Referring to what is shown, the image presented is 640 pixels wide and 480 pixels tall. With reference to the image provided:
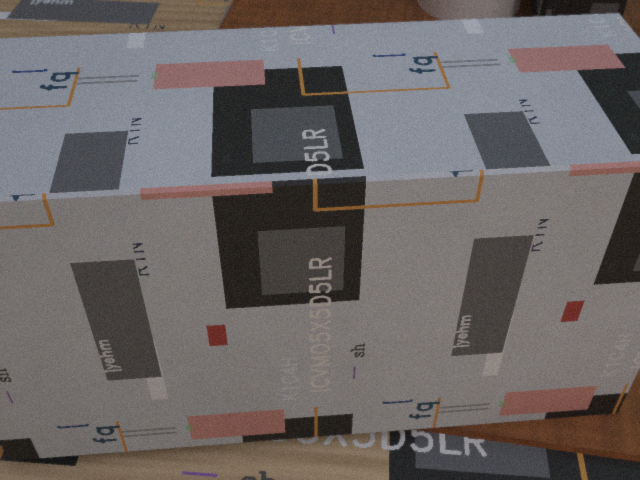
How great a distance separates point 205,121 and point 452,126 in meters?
0.05

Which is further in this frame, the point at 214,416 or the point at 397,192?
the point at 214,416

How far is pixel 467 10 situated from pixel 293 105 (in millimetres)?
244

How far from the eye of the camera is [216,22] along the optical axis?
0.39 metres

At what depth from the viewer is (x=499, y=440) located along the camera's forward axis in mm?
211

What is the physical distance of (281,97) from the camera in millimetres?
168

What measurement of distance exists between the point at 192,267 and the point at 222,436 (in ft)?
0.21

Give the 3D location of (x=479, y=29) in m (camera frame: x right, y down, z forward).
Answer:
(0.041, -0.054, 0.191)

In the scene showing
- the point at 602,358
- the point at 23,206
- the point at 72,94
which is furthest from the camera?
the point at 602,358

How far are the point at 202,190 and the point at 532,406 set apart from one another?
0.383ft

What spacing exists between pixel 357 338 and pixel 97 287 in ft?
0.20

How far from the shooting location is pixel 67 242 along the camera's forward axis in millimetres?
152

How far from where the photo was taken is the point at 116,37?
0.19 meters

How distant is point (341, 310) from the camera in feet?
0.57

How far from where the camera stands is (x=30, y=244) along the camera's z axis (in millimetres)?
151

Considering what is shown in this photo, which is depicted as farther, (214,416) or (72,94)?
(214,416)

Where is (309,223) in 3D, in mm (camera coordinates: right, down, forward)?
(-2, -3, 154)

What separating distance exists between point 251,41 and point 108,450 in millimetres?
115

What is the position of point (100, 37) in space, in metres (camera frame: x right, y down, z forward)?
(-0.055, -0.051, 0.188)

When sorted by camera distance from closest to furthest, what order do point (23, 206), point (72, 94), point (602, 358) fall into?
point (23, 206) < point (72, 94) < point (602, 358)

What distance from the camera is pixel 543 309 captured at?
0.589 ft

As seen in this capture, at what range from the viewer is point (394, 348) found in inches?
7.27
